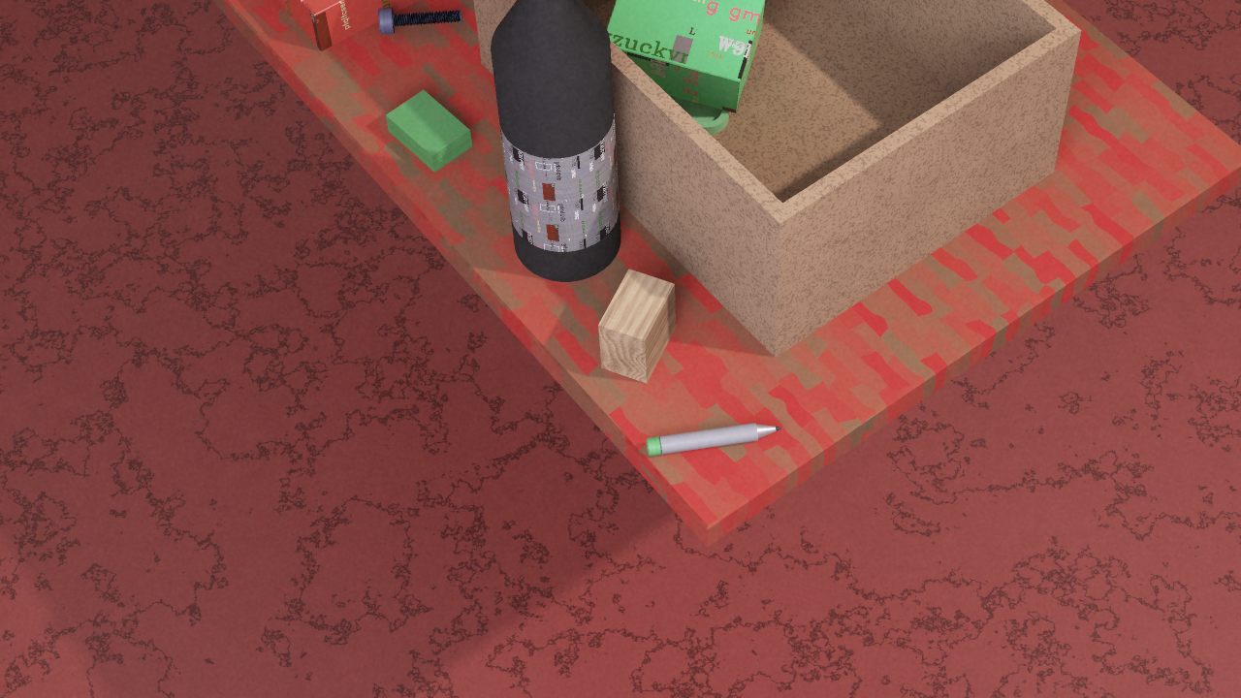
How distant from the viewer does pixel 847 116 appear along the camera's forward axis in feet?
6.162

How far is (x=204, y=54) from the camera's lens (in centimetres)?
281.3

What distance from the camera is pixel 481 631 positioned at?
232.7cm

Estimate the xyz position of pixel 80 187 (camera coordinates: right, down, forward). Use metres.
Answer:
(-0.656, -0.196, 2.694)

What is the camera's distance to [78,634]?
7.683 ft

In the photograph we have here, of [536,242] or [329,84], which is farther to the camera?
[329,84]

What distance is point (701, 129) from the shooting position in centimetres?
165.7

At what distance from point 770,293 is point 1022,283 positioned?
228 millimetres

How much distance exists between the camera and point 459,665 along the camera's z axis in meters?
2.305

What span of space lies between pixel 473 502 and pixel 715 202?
0.824 metres

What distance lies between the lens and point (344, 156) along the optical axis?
2.708 metres

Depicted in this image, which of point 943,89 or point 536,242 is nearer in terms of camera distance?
point 536,242

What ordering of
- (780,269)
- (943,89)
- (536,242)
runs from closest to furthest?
(780,269) < (536,242) < (943,89)

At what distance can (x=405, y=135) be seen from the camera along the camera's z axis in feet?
6.117

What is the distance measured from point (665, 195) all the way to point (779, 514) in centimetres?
72.5

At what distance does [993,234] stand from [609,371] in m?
0.338

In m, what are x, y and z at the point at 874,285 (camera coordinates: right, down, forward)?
(0.202, -0.051, 1.768)
